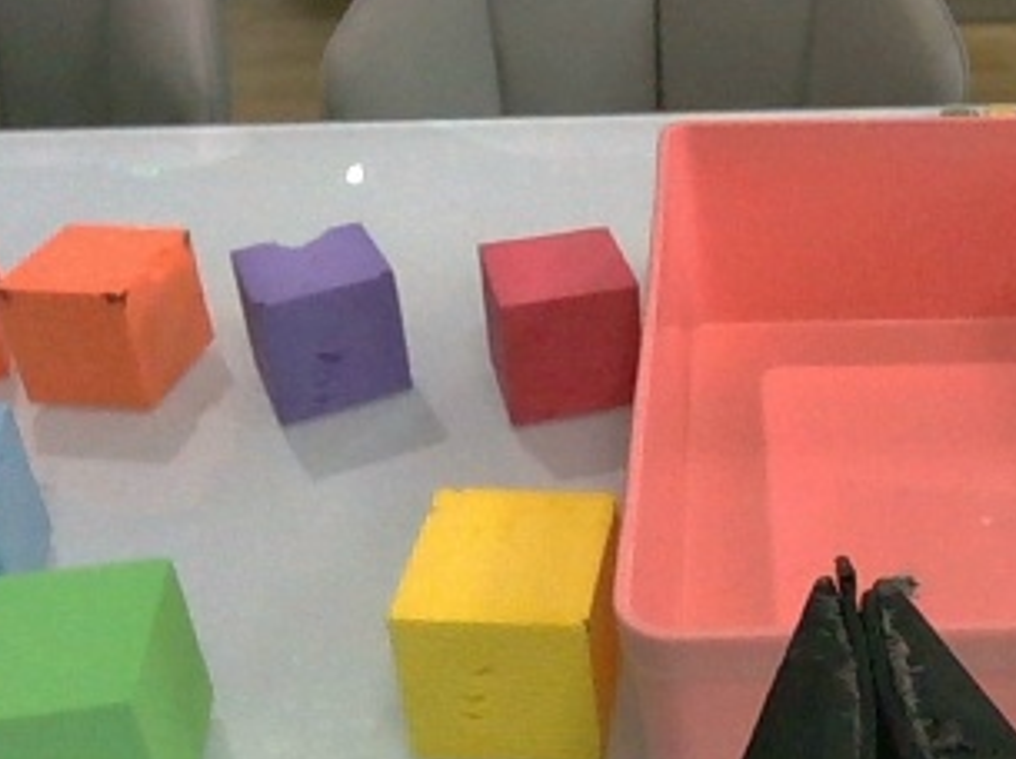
Input: is the purple cube at (x=321, y=301) over 1.1in wide
1. Yes
2. No
Output: 1
Input: Depth of the crimson cube at (x=557, y=294) from the viewer?
1. 70.3in
2. 11.9in
3. 38.9in
4. 21.5in
Output: 4
Input: How far back from the lens is the purple cube at (x=321, y=301)?
1. 39.1in
2. 21.8in
3. 12.1in
4. 6.8in
Output: 2
